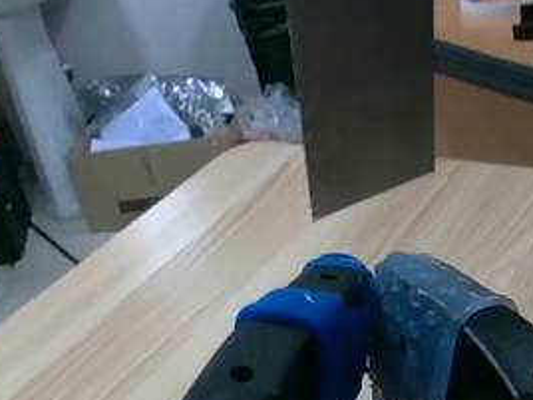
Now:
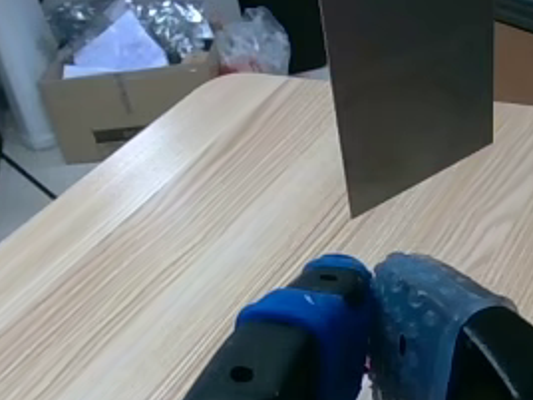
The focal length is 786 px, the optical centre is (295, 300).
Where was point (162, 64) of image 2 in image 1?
[184, 138]
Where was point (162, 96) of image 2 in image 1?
[184, 167]
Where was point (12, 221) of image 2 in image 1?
[40, 285]
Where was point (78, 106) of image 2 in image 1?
[104, 177]
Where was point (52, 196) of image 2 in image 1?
[78, 260]
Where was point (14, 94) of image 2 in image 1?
[43, 167]
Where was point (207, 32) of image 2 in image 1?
[228, 107]
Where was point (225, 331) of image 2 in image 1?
hidden
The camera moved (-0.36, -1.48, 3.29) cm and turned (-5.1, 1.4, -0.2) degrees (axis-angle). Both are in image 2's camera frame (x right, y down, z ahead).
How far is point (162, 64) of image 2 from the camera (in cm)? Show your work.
Same point in image 1: (184, 138)
Lens distortion: small
Corrected for the turn = (184, 138) rotated by (5.1, -1.4, 0.2) degrees = (162, 62)
Parallax in y = 62 - 64 = -2 px, too small to triangulate
Estimated depth: about 208.3 cm
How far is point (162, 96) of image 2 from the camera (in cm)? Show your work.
Same point in image 1: (184, 167)
Lens distortion: small
Corrected for the turn = (184, 167) rotated by (5.1, -1.4, 0.2) degrees = (163, 93)
Parallax in y = 93 - 96 = -3 px, too small to triangulate
Estimated depth: about 210.1 cm
